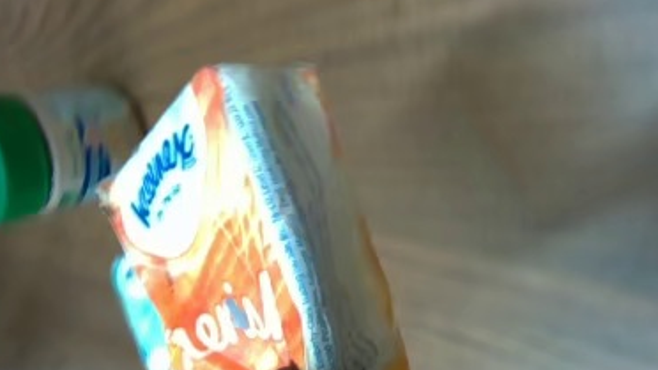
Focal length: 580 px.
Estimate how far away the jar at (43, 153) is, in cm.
29.8
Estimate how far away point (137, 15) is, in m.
0.32
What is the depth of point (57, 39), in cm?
37.0
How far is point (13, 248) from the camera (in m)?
0.48
